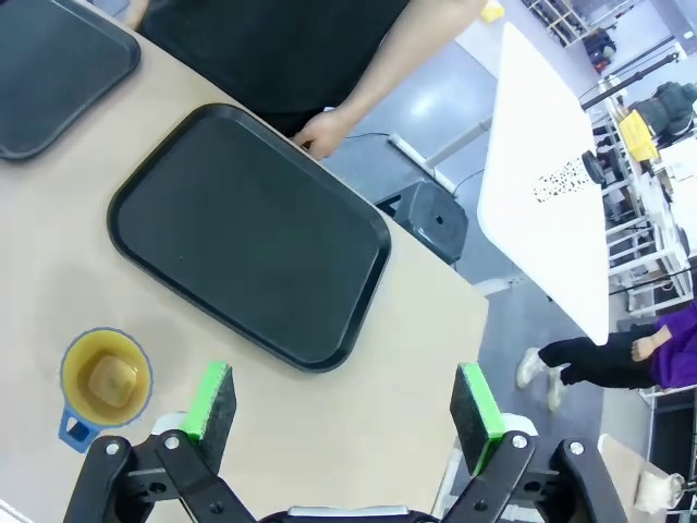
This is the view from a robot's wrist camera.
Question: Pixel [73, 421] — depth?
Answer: 0.311 m

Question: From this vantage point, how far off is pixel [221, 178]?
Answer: 0.482 m

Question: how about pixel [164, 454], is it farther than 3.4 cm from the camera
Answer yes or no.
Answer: yes

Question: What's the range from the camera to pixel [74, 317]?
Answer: 0.345 m

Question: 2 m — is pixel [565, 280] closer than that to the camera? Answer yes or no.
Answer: yes

